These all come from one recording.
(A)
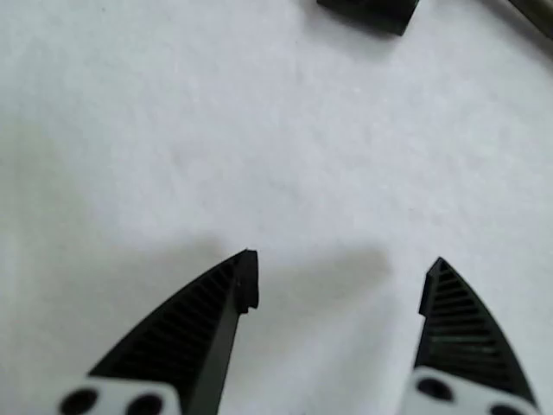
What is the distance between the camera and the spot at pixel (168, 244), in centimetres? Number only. 14.5
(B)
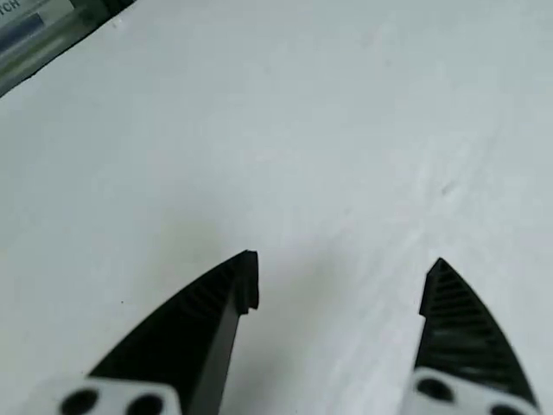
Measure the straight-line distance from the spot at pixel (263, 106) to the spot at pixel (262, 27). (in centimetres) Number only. 8.7
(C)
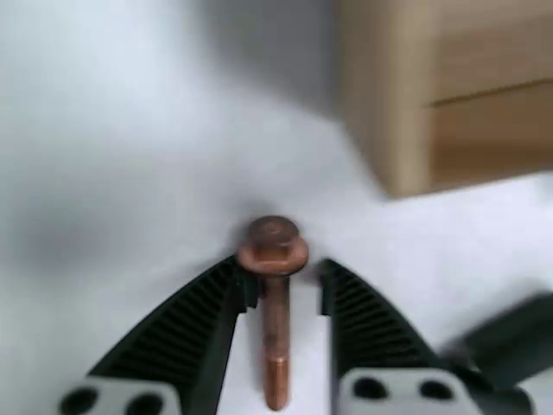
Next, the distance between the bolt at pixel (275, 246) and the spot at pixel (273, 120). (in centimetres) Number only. 3.8
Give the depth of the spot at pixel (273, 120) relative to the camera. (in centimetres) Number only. 11.8
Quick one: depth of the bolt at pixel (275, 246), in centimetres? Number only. 11.6
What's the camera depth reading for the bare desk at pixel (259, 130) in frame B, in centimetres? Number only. 24.9
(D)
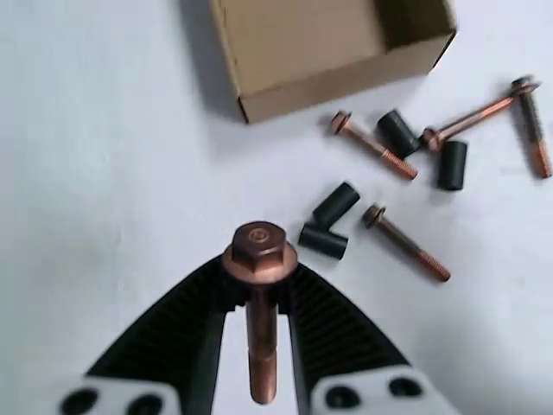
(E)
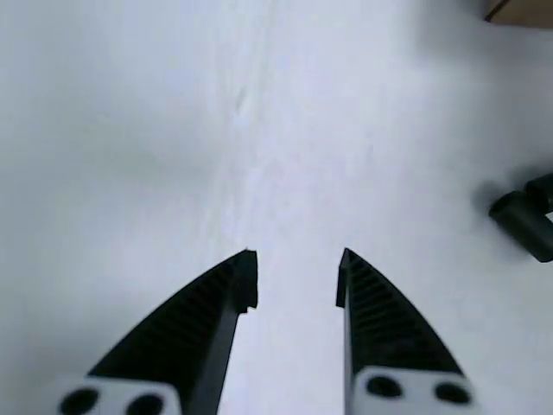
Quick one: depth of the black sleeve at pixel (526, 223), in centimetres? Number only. 18.3
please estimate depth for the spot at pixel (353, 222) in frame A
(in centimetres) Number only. 14.4
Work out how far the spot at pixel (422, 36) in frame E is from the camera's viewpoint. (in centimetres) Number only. 19.2
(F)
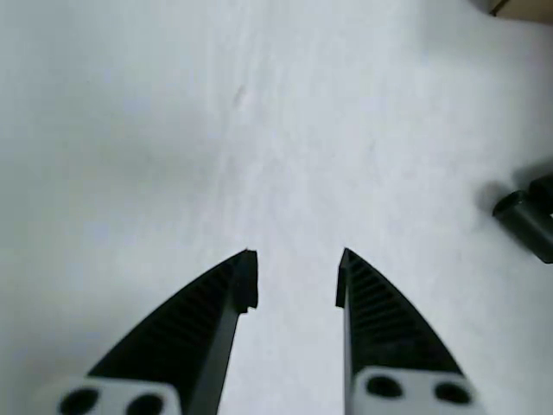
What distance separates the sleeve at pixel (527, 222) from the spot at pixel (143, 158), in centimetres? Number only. 18.4
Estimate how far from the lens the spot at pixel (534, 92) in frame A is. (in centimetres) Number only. 14.2
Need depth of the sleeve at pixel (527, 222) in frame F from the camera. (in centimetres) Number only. 18.0
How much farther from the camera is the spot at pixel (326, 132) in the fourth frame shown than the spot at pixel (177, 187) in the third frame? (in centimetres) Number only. 16.0
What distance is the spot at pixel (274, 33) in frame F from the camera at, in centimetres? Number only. 19.1
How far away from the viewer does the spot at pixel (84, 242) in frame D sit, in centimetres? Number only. 29.2
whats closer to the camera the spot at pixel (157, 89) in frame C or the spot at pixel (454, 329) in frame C spot at pixel (157, 89) in frame C
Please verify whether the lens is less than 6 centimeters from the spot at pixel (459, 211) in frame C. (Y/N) N
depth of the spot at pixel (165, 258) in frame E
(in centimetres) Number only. 20.4
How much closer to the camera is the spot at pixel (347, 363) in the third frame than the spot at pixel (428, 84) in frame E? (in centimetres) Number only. 10.6
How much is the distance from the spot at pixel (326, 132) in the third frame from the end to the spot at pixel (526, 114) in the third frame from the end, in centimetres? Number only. 14.1
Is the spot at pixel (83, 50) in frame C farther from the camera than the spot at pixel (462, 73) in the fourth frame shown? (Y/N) N
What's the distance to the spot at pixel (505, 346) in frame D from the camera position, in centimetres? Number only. 26.7
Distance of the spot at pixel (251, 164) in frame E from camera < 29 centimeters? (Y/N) Y
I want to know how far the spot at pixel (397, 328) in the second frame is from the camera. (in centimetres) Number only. 17.4
